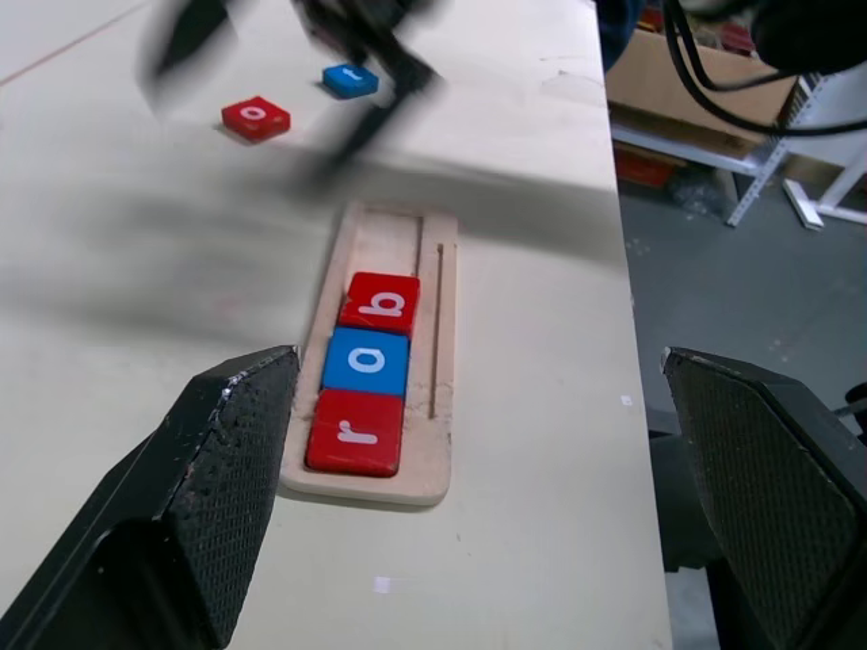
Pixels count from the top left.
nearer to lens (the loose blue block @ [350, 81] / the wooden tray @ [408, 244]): The wooden tray
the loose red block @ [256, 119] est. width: 35 mm
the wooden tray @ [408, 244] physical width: 62 mm
